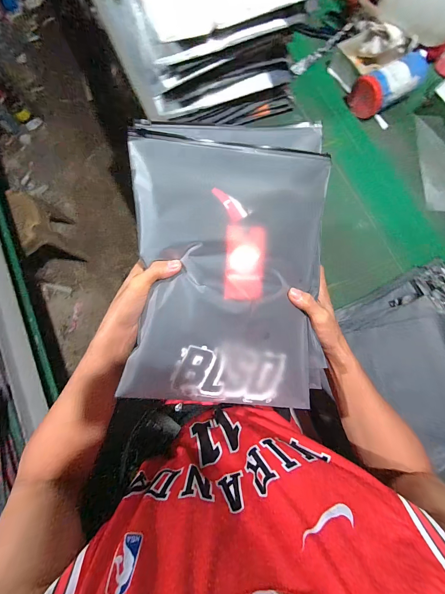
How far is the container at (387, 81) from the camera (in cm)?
70.3
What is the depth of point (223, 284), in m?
0.324
